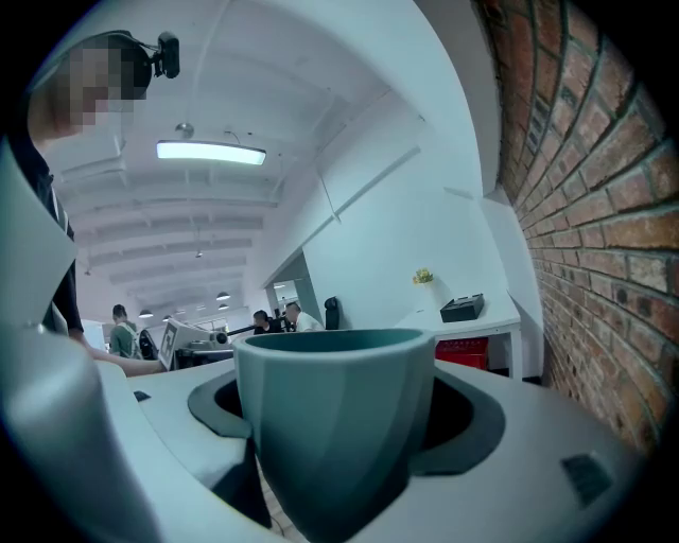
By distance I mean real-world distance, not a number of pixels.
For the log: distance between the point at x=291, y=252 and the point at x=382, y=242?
approx. 1.89 m

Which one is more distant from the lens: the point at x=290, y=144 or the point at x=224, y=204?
the point at x=224, y=204

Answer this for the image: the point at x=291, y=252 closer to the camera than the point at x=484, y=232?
no

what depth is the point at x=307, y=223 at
approx. 2.41 m

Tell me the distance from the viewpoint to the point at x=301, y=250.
approx. 2.86 m

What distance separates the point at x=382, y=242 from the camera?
approx. 1.60 m

